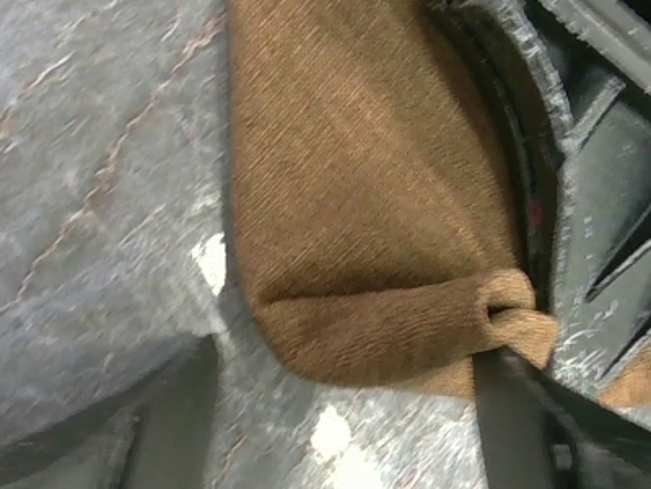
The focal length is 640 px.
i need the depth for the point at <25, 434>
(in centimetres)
14 cm.
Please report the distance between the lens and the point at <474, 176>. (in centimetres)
19 cm.
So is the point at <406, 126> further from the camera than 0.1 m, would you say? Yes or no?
Yes.
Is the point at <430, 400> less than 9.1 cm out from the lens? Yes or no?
No.
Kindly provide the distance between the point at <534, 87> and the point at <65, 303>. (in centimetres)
12 cm.
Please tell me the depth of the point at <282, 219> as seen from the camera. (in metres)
0.17 m.
